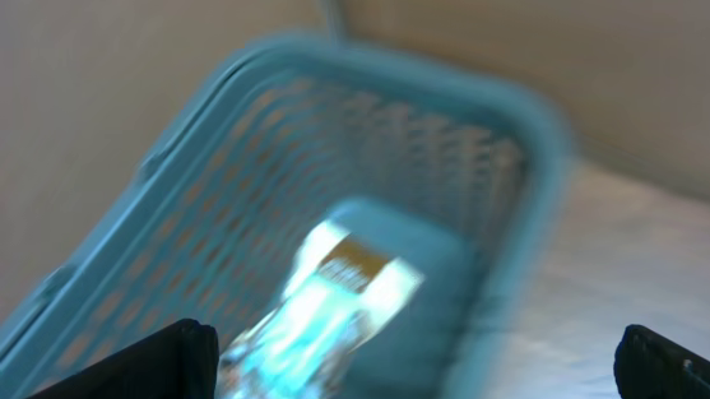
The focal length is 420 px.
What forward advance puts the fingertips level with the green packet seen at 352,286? 318 millimeters.
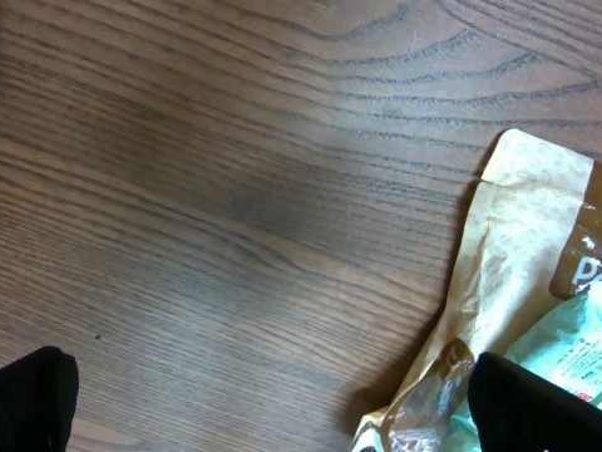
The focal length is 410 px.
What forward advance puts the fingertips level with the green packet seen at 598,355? 50 millimeters.
